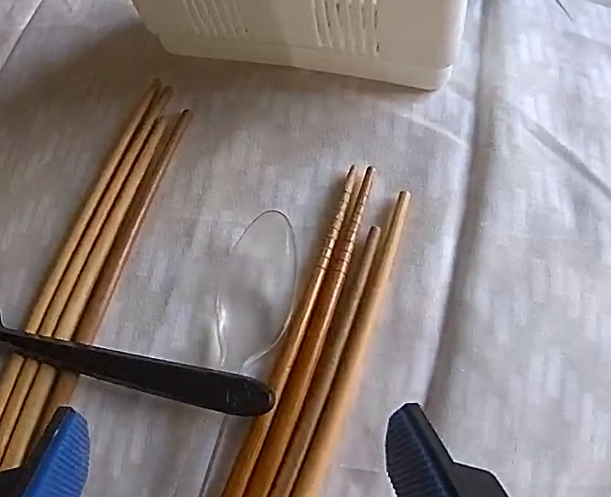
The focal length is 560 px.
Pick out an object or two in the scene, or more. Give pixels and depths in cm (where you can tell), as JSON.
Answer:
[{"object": "clear plastic spoon", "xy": [235, 337]}, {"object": "black plastic fork", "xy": [89, 360], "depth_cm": 18.7}]

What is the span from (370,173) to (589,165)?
8.9cm

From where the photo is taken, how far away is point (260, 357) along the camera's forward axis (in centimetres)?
18.8

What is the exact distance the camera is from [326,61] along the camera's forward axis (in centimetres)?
22.2

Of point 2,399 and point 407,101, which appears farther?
point 407,101

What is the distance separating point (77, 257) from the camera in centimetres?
20.6

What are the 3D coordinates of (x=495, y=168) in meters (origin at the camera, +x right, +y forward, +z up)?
(0.073, 0.204, 0.031)

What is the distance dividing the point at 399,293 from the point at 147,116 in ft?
0.423

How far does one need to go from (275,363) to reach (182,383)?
0.032m

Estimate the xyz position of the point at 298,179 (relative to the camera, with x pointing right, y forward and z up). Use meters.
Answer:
(-0.003, 0.213, 0.026)

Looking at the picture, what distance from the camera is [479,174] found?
0.670 ft

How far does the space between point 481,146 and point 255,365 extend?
118 millimetres

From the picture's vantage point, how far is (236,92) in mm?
232

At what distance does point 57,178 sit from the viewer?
0.749 feet

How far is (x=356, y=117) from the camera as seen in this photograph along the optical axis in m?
0.220

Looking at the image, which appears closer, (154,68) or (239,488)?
(239,488)

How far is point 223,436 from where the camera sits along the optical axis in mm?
179

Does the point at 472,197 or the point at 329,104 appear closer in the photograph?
the point at 472,197
